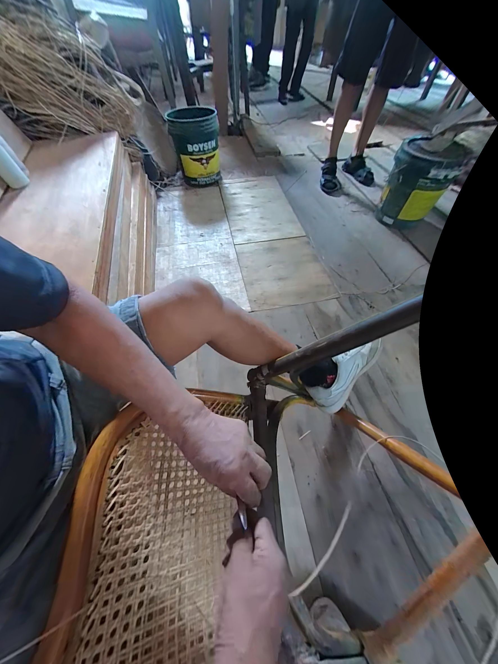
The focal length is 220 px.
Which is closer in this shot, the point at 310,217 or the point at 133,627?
the point at 133,627

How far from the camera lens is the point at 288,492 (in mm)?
571

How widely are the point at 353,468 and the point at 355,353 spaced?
348 millimetres

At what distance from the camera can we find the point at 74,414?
326 mm

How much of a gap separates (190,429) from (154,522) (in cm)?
16.6

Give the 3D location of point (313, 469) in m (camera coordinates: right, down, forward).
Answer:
(0.186, 0.393, 0.623)

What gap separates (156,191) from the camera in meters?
1.299

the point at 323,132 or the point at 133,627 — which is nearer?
the point at 133,627

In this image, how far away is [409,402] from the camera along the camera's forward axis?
730mm

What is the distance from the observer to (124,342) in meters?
0.258

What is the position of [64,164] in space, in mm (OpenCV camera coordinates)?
(-781, -711, 919)

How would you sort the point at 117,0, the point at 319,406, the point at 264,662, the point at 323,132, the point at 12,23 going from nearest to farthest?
the point at 264,662, the point at 319,406, the point at 12,23, the point at 117,0, the point at 323,132

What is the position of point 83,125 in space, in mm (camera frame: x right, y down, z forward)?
(-765, -953, 1004)

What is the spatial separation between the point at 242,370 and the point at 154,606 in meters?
0.558

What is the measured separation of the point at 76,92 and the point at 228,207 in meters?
0.794

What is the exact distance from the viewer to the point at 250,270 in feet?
3.400

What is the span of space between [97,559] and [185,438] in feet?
0.604

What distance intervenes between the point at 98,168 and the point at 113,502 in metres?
1.140

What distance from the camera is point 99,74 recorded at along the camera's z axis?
104.4cm

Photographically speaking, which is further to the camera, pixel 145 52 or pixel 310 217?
pixel 145 52

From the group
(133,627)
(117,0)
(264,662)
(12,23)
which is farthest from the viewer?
(117,0)

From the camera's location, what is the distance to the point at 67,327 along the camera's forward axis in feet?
0.755

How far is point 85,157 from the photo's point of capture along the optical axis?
0.912m
